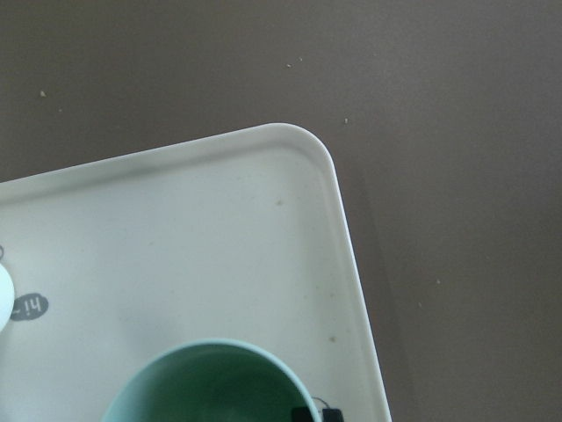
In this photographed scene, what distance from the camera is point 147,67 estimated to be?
277 mm

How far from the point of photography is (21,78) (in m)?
0.286

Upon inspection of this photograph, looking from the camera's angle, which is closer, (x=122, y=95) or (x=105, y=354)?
(x=105, y=354)

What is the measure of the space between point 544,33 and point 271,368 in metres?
0.258

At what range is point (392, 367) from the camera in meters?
0.224

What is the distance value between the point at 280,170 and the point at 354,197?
0.048m

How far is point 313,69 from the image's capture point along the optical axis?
263mm

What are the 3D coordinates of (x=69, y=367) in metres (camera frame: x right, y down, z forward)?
(-0.127, 0.095, 0.243)

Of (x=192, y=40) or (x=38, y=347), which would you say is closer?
(x=38, y=347)

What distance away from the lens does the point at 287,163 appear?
9.90 inches

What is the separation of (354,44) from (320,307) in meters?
0.167

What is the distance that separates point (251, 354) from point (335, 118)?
0.486 ft

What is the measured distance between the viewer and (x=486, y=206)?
0.235m

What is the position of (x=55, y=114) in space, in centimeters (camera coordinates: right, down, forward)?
(-15.5, -6.5, 27.8)

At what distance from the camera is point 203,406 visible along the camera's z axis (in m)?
0.217

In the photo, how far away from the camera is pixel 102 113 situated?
274mm

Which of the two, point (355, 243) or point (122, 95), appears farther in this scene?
point (122, 95)

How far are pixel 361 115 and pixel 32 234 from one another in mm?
223

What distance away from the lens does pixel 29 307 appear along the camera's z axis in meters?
0.253

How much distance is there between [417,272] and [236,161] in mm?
127

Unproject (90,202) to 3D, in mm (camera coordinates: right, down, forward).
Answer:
(-124, -5, 261)
